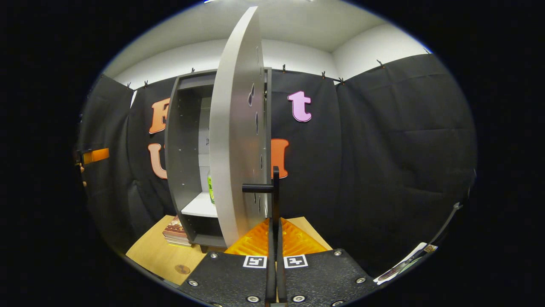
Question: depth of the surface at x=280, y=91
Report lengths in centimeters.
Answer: 62.0 centimeters

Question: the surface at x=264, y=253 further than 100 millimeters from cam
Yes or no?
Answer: No

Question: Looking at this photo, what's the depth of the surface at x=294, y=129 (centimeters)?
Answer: 64.5 centimeters

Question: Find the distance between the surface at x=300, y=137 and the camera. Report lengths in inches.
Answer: 25.8 inches

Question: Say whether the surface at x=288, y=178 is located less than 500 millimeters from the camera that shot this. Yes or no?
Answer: No

